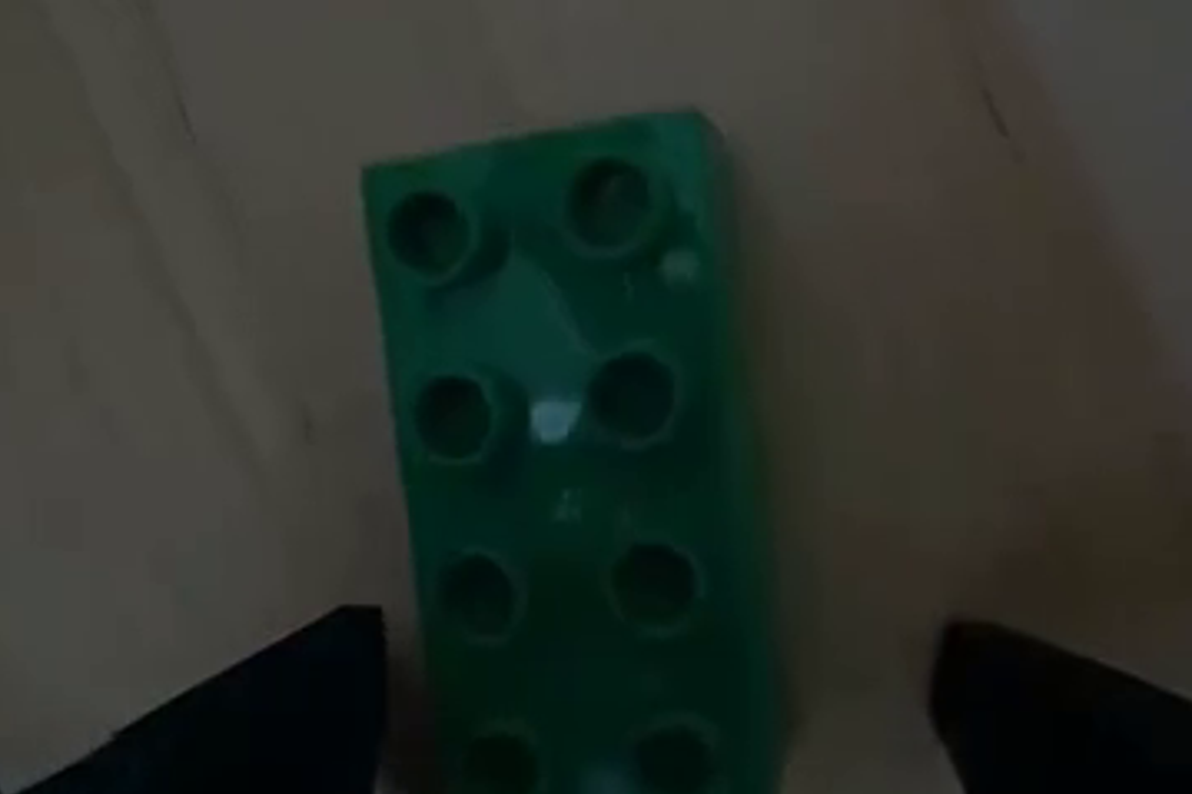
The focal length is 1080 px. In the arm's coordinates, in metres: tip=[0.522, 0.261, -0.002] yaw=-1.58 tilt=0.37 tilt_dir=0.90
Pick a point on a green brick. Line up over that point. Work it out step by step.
Green brick: at (576, 493)
Where the gripper would land: (680, 645)
Error right in the image ≈ -0.006 m
Error up in the image ≈ 0.018 m
Image right, in the arm's axes = (cos(yaw), sin(yaw)) = (cos(-1.58), sin(-1.58)) = (-0.009, -1.000)
Image up, in the arm's axes = (-sin(yaw), cos(yaw)) = (1.000, -0.009)
Move = error right × image right + error up × image up = -0.006 × (-0.009, -1.000) + 0.018 × (1.000, -0.009) = (0.018, 0.006) m
Goal = tip + move = (0.522, 0.261) + (0.018, 0.006) = (0.540, 0.267) m
Distance to move = √(0.018² + 0.006²) = 0.019 m
Lined up to begin with (within 0.02 m)? 0.019 < 0.02, so yes
